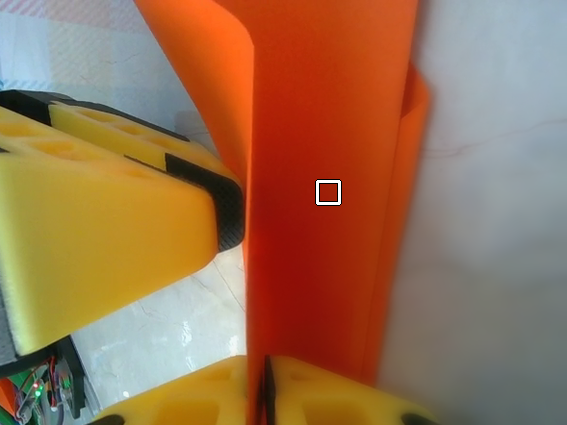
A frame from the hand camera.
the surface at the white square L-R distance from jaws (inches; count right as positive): 0.5
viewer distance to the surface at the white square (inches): 2.9
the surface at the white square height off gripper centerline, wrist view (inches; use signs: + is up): 1.8
